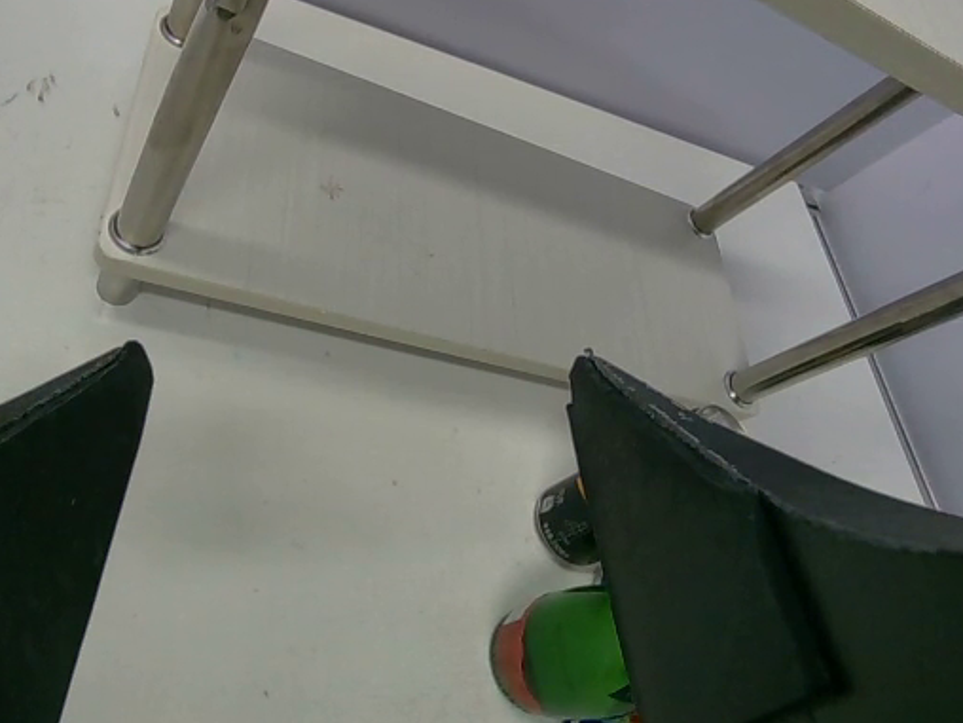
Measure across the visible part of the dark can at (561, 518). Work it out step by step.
True span ≈ 5.6 cm
Opposite edges: (554, 486), (574, 567)
Span in the image = √((574 - 554)² + (567 - 486)²) = 83 px
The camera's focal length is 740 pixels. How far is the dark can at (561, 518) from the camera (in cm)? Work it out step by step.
Distance from the camera = focal length × true span / span in the image = 740 × 5.6 / 83 = 49.9 cm
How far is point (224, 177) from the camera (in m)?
0.443
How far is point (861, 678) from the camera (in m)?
0.062
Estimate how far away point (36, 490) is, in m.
0.103
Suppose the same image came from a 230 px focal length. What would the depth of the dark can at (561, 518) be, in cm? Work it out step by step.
Distance from the camera = focal length × true span / span in the image = 230 × 5.6 / 83 = 15.5 cm
